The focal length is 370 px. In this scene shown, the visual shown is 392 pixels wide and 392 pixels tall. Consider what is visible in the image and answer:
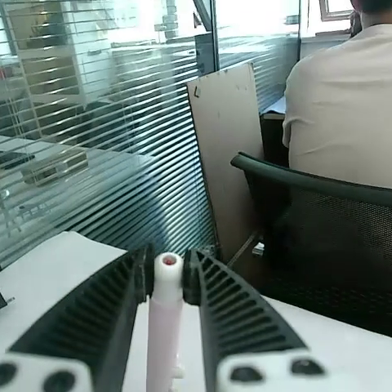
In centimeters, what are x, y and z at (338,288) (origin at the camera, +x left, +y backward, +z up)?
(-29.7, -78.2, -19.3)

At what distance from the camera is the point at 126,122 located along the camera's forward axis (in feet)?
3.431

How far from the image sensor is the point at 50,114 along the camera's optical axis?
2.763 ft

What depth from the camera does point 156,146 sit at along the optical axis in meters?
1.171

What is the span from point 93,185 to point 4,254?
0.284 metres

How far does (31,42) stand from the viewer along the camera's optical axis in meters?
0.779

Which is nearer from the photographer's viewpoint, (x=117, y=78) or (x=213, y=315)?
(x=213, y=315)

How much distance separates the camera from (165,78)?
1168mm

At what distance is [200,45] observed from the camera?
1312mm

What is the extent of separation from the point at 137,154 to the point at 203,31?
54.6 centimetres

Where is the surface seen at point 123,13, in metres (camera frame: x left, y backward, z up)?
(0.195, -0.991, 0.493)

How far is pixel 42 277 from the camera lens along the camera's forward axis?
0.711 meters

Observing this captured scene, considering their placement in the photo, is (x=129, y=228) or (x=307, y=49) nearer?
(x=129, y=228)

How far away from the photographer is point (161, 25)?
3.693 ft

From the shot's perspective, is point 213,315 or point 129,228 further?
point 129,228

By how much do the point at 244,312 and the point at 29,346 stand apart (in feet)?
0.173

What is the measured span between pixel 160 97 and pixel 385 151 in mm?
677
